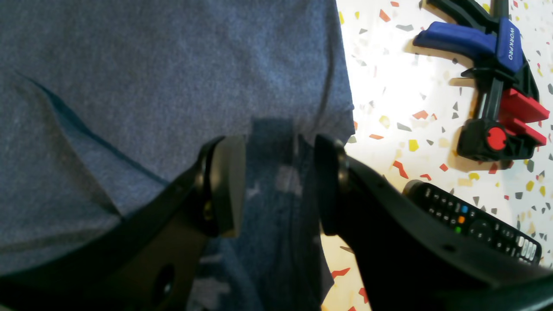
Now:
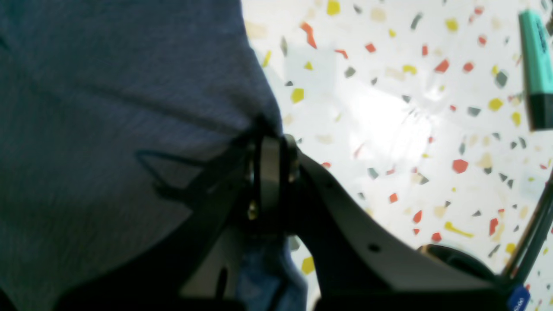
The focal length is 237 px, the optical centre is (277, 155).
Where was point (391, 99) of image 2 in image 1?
out of view
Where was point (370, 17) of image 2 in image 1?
out of view
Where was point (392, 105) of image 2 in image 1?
out of view
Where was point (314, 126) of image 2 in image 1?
out of view
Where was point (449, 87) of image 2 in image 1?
out of view
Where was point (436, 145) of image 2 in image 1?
out of view
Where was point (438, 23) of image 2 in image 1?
out of view
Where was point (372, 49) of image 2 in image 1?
out of view
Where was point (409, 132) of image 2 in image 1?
out of view
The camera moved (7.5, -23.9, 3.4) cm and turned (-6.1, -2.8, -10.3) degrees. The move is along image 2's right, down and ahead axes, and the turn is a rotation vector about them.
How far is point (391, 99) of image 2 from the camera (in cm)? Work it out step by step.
Match in image 1: out of view, so can't triangulate
Depth by eye ≈ 18.7 cm
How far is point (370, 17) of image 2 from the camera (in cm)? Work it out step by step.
Match in image 1: out of view, so can't triangulate
Depth by eye ≈ 18.1 cm
